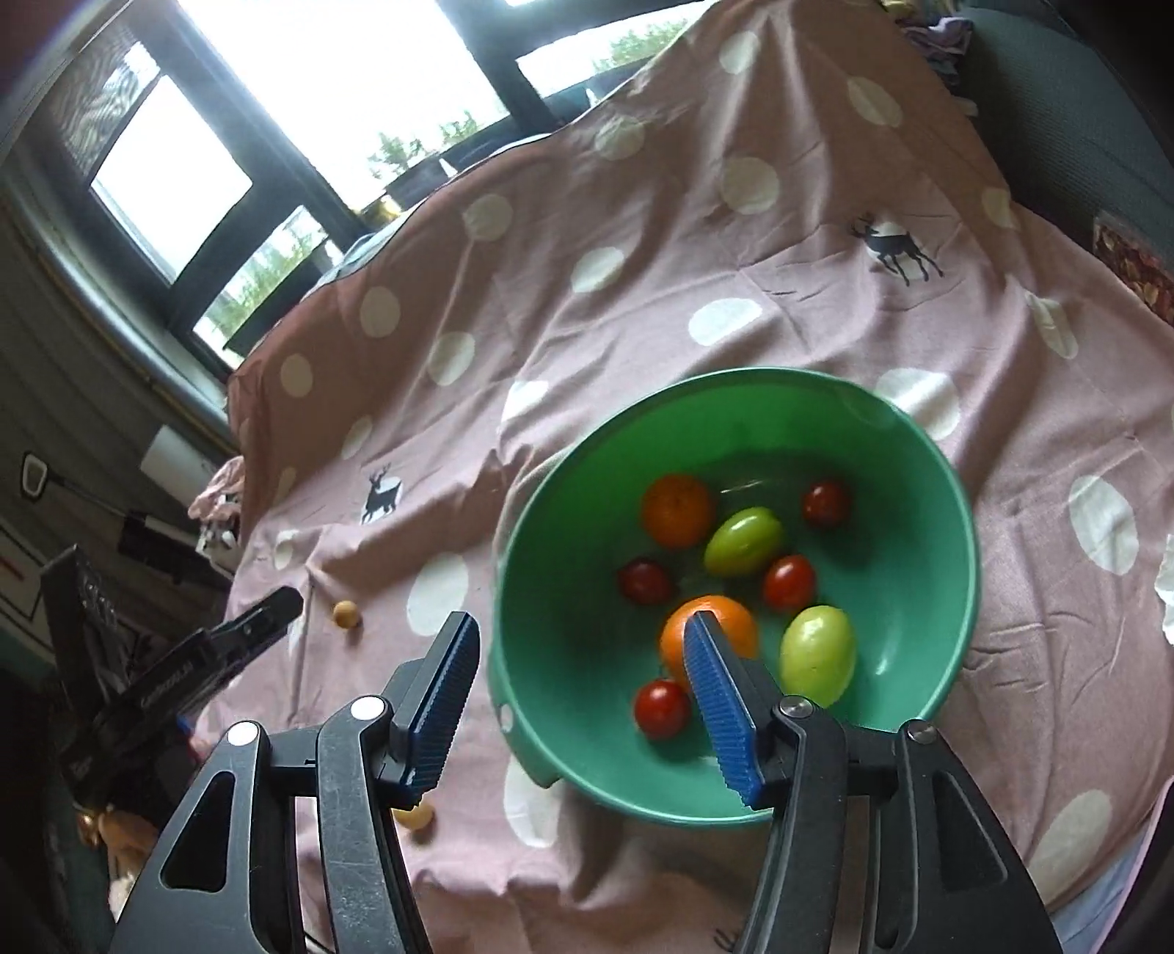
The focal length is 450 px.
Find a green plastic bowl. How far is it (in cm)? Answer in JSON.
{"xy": [572, 654], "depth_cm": 22.7}
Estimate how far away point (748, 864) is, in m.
0.145
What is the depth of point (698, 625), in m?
0.108
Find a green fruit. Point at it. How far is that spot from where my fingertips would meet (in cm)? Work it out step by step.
Where the fingertips would meet: at (589, 628), depth ~ 12.9 cm
Green fruit: at (743, 544), depth ~ 21.7 cm
Ahead = object depth - fingertip depth = 21.7 - 12.9 = 8.8 cm
Right of the fingertips ~ 7.8 cm
Down from the fingertips ~ -1.6 cm
Distance = sqrt(ahead**2 + right**2 + down**2) = sqrt(8.8**2 + 7.8**2 + (-1.6)**2) = 11.9 cm
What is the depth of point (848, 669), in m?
0.158
